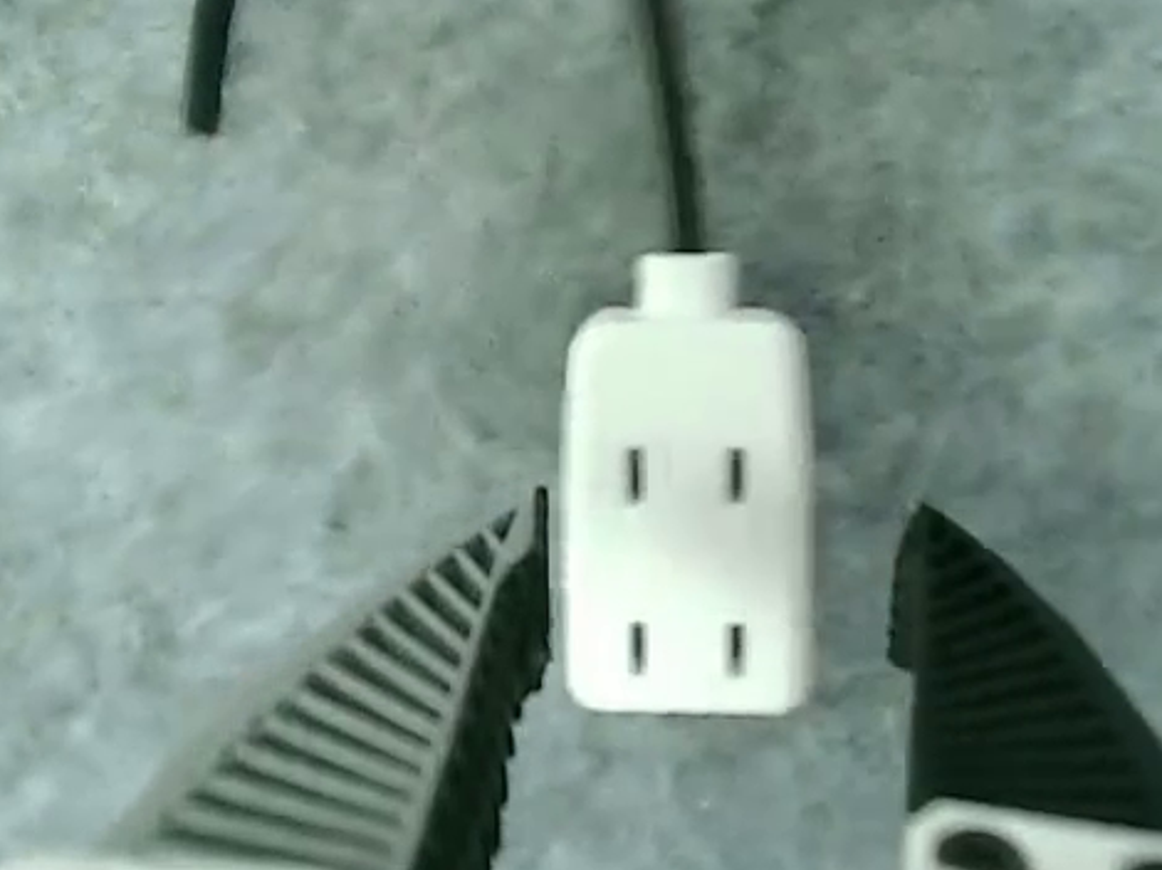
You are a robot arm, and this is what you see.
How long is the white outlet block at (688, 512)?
5.1 centimetres
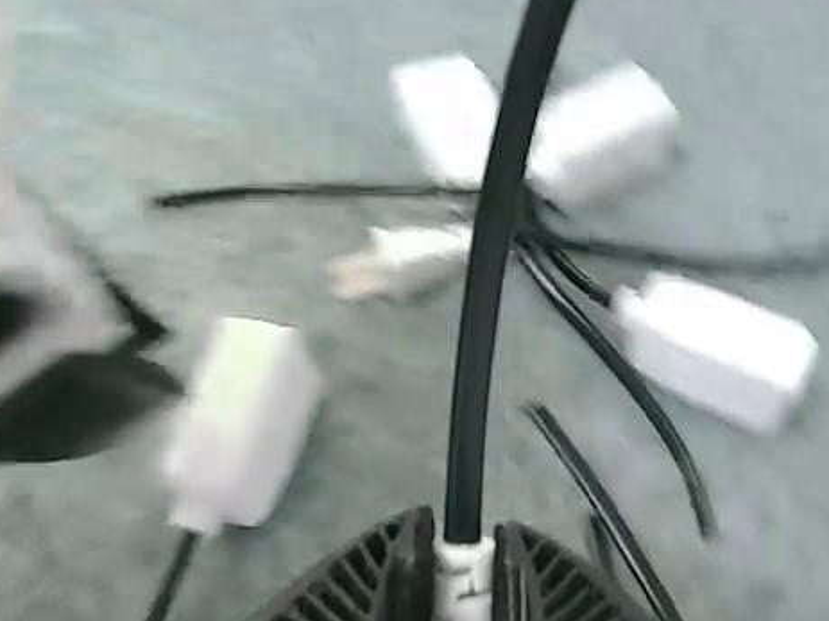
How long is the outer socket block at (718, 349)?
6.3 centimetres
